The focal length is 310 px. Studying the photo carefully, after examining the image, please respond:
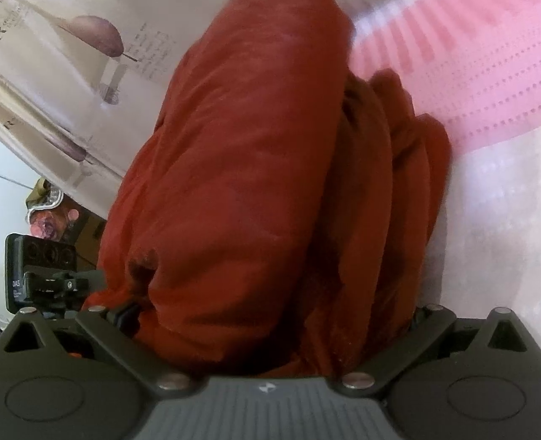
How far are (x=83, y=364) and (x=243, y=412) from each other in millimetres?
37

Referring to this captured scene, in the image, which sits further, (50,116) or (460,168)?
(50,116)

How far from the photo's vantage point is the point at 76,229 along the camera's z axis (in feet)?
3.97

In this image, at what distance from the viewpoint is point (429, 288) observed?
13.3 cm

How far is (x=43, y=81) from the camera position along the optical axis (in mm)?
681

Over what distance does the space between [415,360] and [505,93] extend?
176mm

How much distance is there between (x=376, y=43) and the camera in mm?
338

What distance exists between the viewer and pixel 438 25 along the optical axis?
244mm

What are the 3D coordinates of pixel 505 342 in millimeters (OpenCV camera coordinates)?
(72, 38, 71)

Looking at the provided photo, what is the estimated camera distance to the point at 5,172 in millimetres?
1348

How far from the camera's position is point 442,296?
124 millimetres

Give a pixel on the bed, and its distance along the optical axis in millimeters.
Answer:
(522, 206), 109 millimeters

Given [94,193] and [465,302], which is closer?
[465,302]

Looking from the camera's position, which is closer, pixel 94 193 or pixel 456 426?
pixel 456 426

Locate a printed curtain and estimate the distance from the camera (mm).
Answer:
(58, 37), 568 mm

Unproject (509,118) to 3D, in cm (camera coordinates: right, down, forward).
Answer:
(13.7, -5.8, 13.4)

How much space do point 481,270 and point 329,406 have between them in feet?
0.34

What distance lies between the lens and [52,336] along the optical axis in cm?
6.4

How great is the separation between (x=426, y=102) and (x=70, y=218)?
4.784ft
